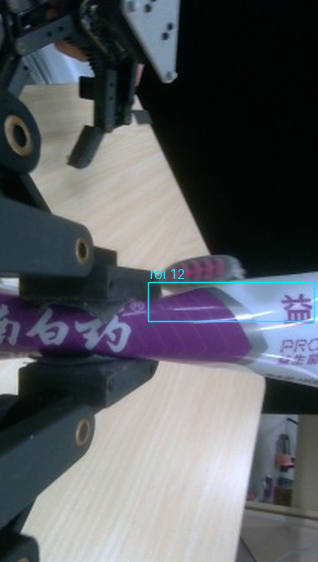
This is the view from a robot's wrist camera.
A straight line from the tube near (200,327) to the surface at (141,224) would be 14 inches long.
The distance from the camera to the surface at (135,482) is 12 inches.
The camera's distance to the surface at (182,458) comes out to 15 inches.
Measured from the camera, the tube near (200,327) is 3 inches away.
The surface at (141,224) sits 16 inches from the camera.
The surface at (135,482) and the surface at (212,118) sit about 22 inches from each other.
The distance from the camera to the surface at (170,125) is 24 inches.
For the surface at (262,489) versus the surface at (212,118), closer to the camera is the surface at (212,118).
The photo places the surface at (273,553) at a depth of 63 inches.
